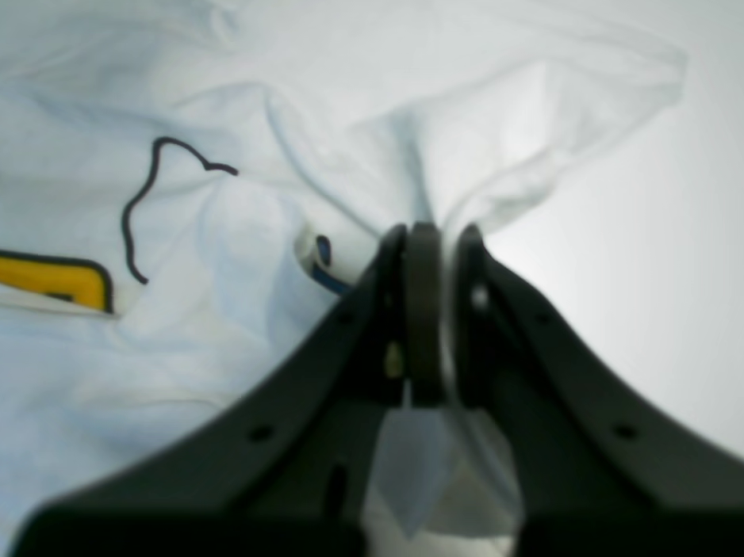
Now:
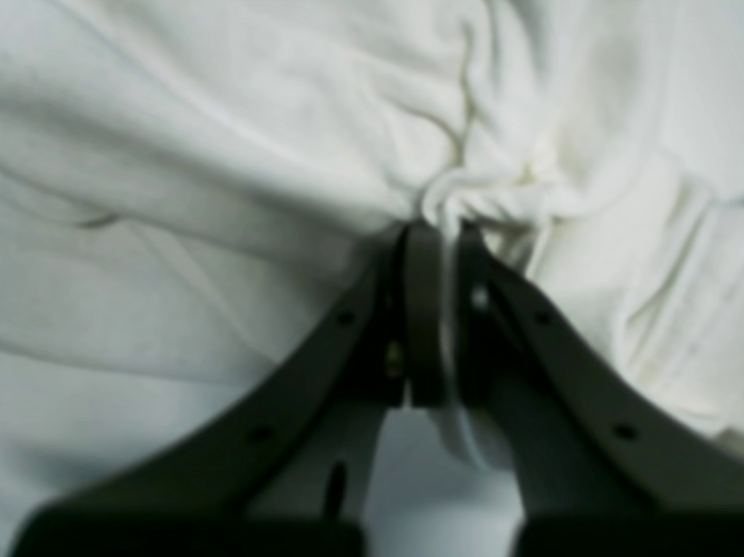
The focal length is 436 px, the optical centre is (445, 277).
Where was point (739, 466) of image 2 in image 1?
on the gripper
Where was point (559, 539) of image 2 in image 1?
on the gripper
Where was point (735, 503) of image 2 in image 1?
on the gripper
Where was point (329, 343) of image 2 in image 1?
on the gripper
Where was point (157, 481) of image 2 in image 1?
on the gripper
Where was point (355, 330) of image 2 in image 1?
on the gripper
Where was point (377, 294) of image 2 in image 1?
on the gripper
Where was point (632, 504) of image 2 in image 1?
on the gripper
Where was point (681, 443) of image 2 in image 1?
on the gripper
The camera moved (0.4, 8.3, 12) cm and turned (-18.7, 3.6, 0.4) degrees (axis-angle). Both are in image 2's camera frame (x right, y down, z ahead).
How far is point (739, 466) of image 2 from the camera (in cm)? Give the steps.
Match in image 1: it moves with the camera, so can't triangulate
Depth by eye ≈ 5.2 cm
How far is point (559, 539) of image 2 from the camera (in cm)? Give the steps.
Match in image 1: it moves with the camera, so can't triangulate
Depth by eye ≈ 3.9 cm
